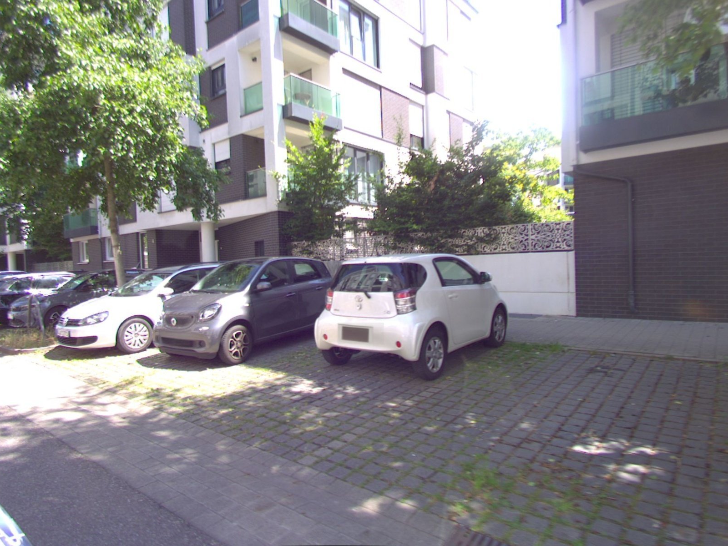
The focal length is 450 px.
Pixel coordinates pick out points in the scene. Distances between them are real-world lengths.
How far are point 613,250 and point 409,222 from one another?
452 cm

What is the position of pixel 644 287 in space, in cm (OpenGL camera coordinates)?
(523, -27, -880)

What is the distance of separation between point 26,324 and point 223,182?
5.72 m

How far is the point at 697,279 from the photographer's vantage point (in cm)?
836

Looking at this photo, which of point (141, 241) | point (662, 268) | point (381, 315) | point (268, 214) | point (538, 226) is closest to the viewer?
point (381, 315)

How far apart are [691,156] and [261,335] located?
801 cm

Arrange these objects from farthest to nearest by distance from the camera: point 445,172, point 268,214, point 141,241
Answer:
1. point 141,241
2. point 268,214
3. point 445,172

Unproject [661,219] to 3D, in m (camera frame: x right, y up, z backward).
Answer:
(5.43, 0.96, -8.63)

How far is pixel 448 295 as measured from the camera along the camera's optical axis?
567 cm

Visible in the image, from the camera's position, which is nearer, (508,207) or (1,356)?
(1,356)

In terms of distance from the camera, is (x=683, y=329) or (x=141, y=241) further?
(x=141, y=241)

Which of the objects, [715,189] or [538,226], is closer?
[715,189]

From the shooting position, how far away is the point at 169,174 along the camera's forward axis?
9.18 m

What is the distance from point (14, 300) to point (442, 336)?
1108 centimetres

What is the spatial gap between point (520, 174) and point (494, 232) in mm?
1652

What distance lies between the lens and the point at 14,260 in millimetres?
34440

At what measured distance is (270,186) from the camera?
1497 cm

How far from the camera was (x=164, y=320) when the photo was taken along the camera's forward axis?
6660 mm

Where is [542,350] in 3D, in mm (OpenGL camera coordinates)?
(2534, -1077, -6638)

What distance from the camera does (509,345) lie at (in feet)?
23.1

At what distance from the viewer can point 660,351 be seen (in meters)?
6.15

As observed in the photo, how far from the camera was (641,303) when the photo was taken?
8851mm

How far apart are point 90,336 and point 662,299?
1013cm
